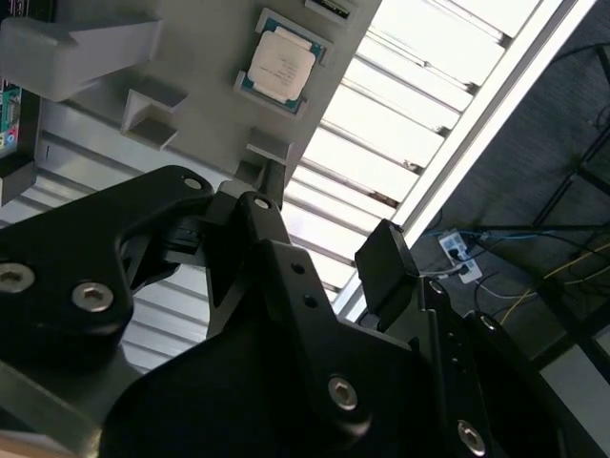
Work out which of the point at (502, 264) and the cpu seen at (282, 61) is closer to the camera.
the cpu seen at (282, 61)

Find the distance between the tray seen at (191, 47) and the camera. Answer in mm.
292 millimetres

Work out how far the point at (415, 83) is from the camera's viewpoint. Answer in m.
0.308 metres

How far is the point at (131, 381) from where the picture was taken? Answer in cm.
6.2 centimetres

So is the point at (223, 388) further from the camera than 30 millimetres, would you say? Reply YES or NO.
YES

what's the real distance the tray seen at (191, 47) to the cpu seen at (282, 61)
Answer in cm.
7.4 centimetres

